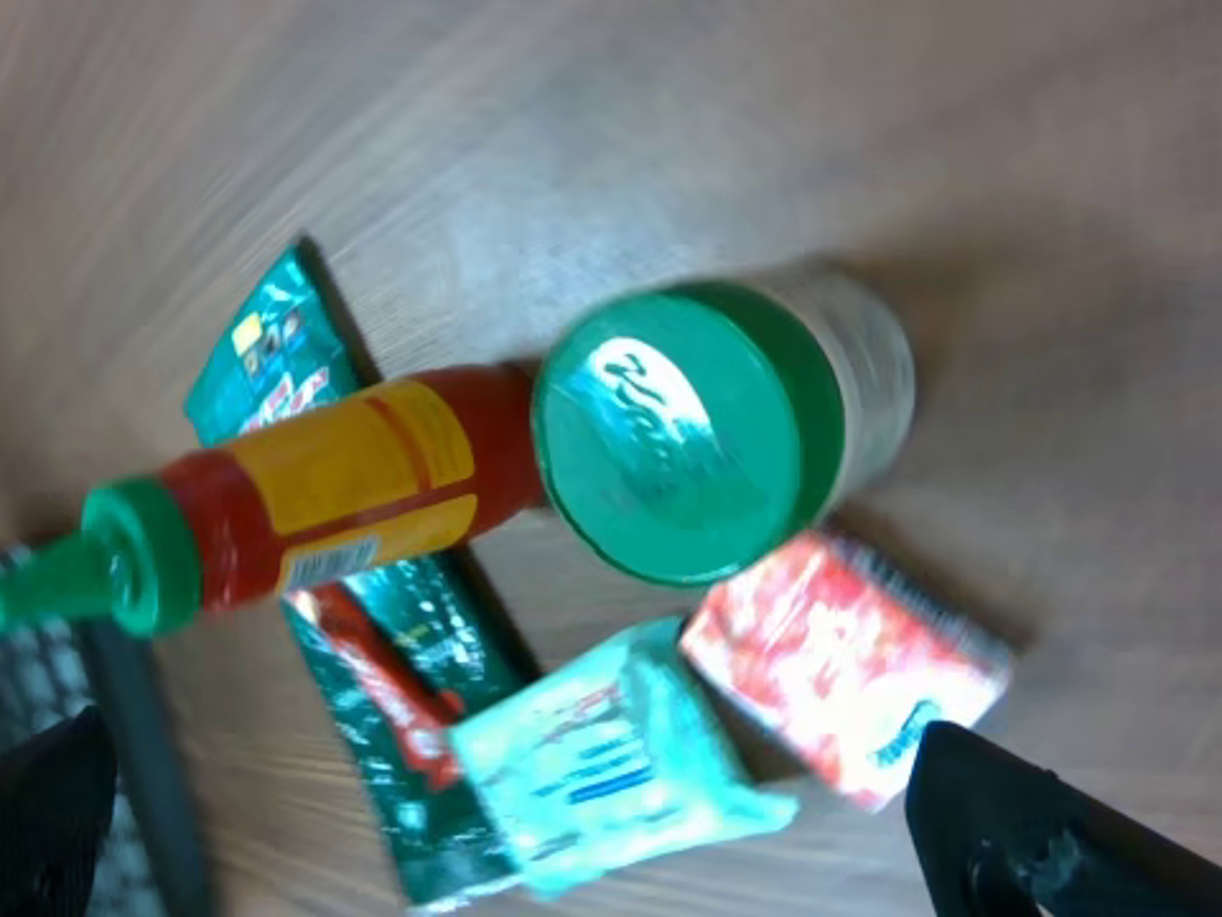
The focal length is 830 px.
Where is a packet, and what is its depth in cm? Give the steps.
Location: (602, 765)
Edge pixels: (562, 668), (666, 852)
Size in the image = sqrt((666 - 562)^2 + (852 - 668)^2) = 211 px
Physical size: about 6.9 cm
Distance from the camera = focal length * physical size / size in the image = 830 * 6.9 / 211 = 27.1 cm
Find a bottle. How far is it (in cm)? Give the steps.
Location: (370, 482)
Edge pixels: (239, 437), (285, 589)
Size in the image = sqrt((285 - 239)^2 + (589 - 437)^2) = 159 px
Physical size: about 4.4 cm
Distance from the camera = focal length * physical size / size in the image = 830 * 4.4 / 159 = 23.0 cm
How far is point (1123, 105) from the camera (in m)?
0.18
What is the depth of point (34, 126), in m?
0.52
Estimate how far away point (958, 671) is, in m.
0.21
